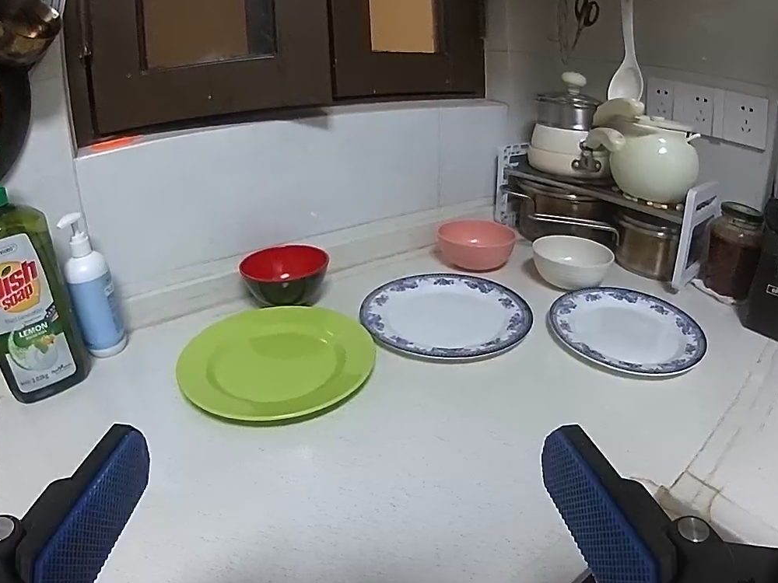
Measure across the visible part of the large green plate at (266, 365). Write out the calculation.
Physical size ≈ 21.7 cm
Opposite edges: (176, 364), (373, 364)
Apparent size = 373 - 176 = 197 px
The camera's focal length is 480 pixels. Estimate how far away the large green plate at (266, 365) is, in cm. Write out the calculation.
Distance from the camera = focal length · physical size / apparent size = 480 · 21.7 / 197 = 52.9 cm
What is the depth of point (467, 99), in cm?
87.4
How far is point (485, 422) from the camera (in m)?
0.425
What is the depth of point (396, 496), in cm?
35.4
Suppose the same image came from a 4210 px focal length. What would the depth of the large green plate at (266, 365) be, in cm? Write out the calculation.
Distance from the camera = focal length · physical size / apparent size = 4210 · 21.7 / 197 = 463.7 cm
